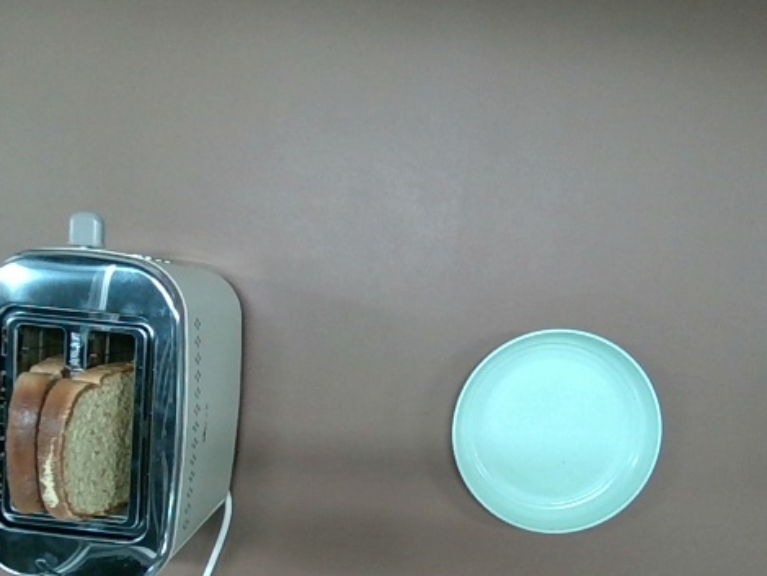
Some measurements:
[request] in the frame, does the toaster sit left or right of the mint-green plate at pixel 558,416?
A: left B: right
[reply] A
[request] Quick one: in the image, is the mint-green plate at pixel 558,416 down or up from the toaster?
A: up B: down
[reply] B
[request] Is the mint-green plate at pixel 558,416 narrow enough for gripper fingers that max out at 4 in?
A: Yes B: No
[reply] B
